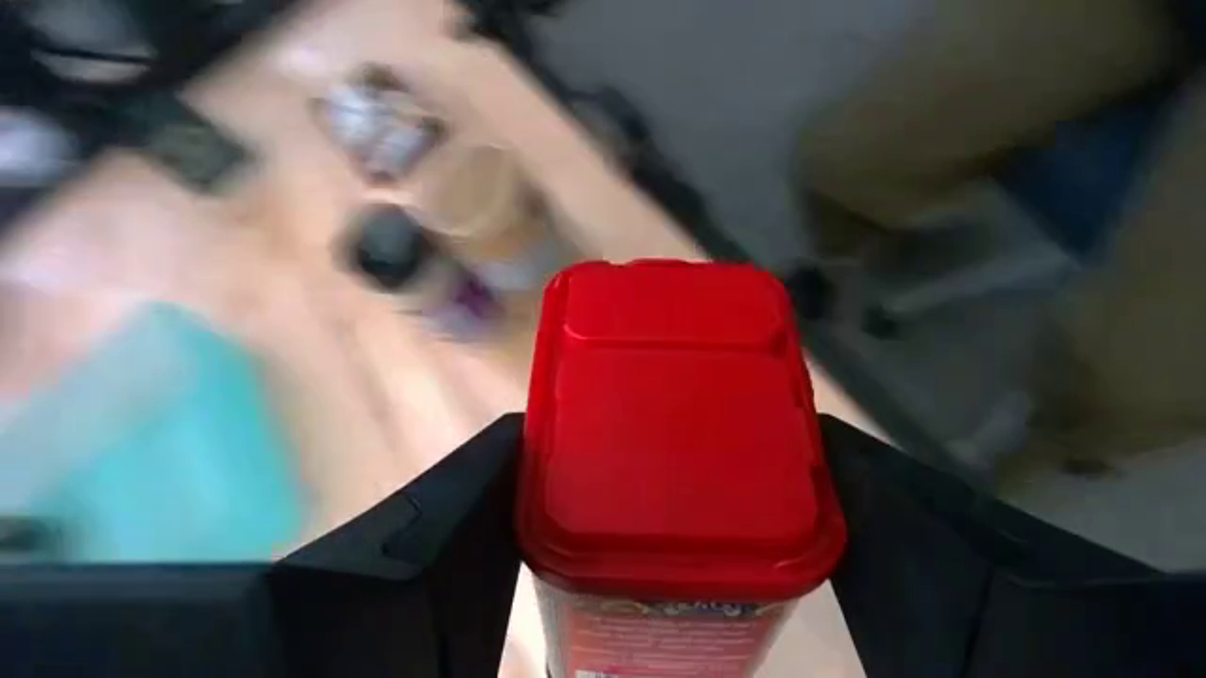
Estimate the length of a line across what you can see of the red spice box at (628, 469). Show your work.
True size ≈ 4.3 cm
Edges: (521, 469), (826, 469)
Size in the image = 826 - 521 = 305 px
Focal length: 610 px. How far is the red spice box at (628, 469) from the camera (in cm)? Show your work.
Distance = focal length · true size / size in the image = 610 · 4.3 / 305 = 8.6 cm
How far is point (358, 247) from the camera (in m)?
0.323
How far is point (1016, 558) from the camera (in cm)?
6.0
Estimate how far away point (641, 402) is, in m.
0.092
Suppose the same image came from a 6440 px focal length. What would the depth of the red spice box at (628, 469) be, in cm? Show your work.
Distance = focal length · true size / size in the image = 6440 · 4.3 / 305 = 90.8 cm
